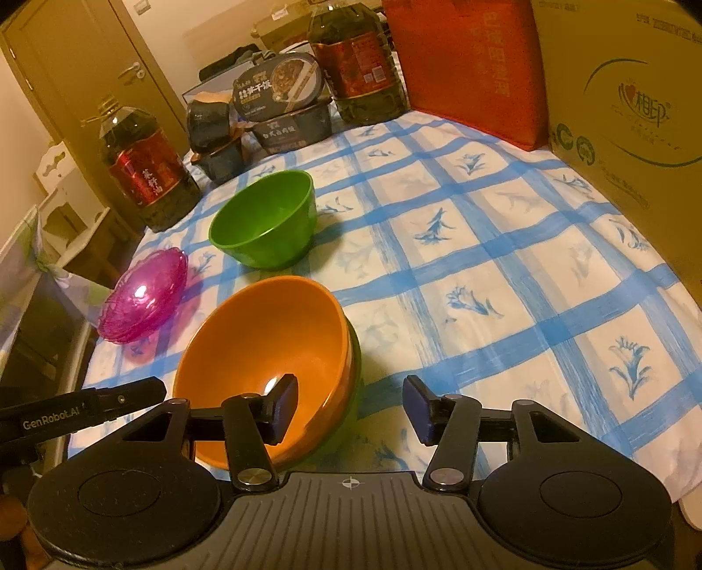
closer one? the spot at pixel (253, 62) / the spot at pixel (547, 332)
Tell me briefly.
=> Should be the spot at pixel (547, 332).
Please estimate how far the spot at pixel (547, 332) lies from the spot at pixel (598, 132). In millimetres, please. Tell me briefly.
=> It's about 266 millimeters.
Estimate the camera's range to the spot at pixel (416, 76). In millimetres, please. Tell me briefly.
=> Looks like 529 millimeters.
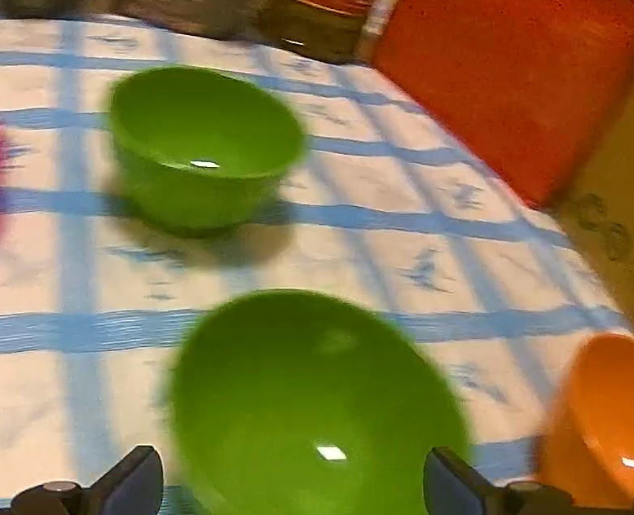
closer one? the spot at pixel (164, 331) / the spot at pixel (485, 74)
Tell me briefly.
=> Should be the spot at pixel (164, 331).
Please estimate how far the spot at pixel (590, 212) lies from the spot at pixel (108, 50). In millimetres, please. Tell me briefly.
=> It's about 554 millimeters.
Estimate the camera's range to the spot at pixel (382, 298). In millimetres, please. Tell me briefly.
=> Looks like 456 millimeters.
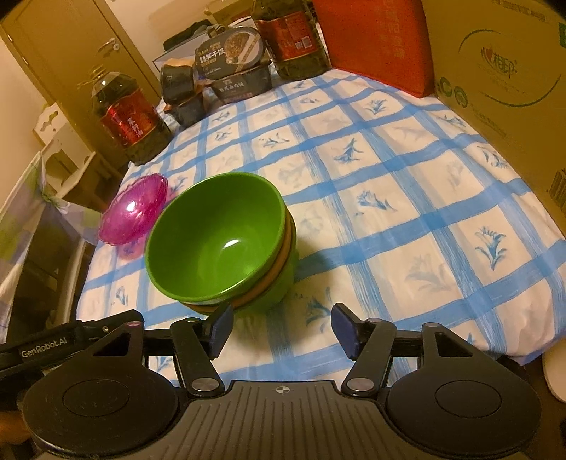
closer one? the spot at pixel (178, 211) / the spot at pixel (365, 438)
Tell me briefly.
=> Should be the spot at pixel (365, 438).
Please estimate how far the spot at pixel (365, 438) lies from the spot at pixel (178, 211). In millimetres, please. Tell me briefly.
=> It's about 294 millimeters.
Estimate the camera's range to the spot at pixel (101, 90). In millimetres, please. Tell me briefly.
=> Looks like 499 millimeters.
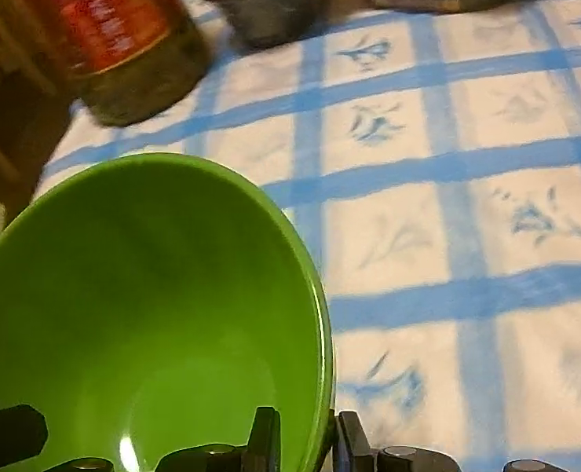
closer one? the spot at pixel (252, 382) / the spot at pixel (320, 177)
Tell me briefly.
=> Should be the spot at pixel (252, 382).
Please estimate how far the spot at pixel (252, 382) lies from the spot at pixel (31, 338). In millimetres, please. Tell me briefly.
=> It's about 80 millimeters.
Estimate the camera's range to the spot at pixel (71, 318). In millimetres, please. Tell me briefly.
=> Looks like 198 millimeters.
